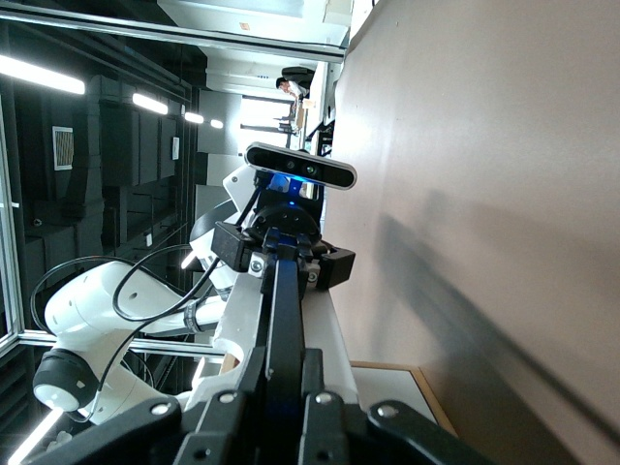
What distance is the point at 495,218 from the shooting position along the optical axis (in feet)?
0.926

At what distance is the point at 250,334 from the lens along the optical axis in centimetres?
21.6

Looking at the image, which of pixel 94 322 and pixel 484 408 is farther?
pixel 94 322

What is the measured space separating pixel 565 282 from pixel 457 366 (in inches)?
5.65

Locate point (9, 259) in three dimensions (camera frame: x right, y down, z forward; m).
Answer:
(-1.103, 0.091, 1.349)

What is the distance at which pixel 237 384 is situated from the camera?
0.133m

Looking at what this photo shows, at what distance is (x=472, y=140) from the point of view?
32.8cm

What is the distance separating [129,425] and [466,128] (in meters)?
0.340

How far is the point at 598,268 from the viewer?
18.7cm

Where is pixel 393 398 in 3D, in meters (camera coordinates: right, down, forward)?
(0.075, 0.153, 0.346)

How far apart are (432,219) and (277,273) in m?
0.240

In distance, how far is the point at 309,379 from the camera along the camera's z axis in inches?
5.20

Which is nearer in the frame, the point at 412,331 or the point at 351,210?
the point at 412,331

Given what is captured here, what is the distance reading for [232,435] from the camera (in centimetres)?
9.5

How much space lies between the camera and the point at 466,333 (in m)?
0.310

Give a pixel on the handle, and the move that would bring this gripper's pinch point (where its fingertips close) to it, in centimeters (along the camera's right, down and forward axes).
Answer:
(285, 300), offset (-0.3, -2.7, 2.1)

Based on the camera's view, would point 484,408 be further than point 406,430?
Yes

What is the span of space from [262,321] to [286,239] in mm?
81
